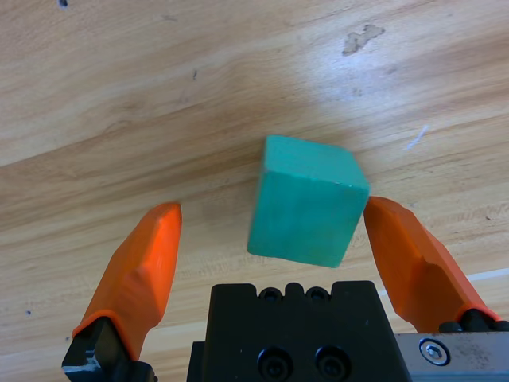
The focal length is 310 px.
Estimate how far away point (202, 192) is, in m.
0.166
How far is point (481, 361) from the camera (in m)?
0.063
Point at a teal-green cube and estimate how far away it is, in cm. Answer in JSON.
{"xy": [313, 187], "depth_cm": 11.6}
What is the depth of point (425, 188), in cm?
15.8
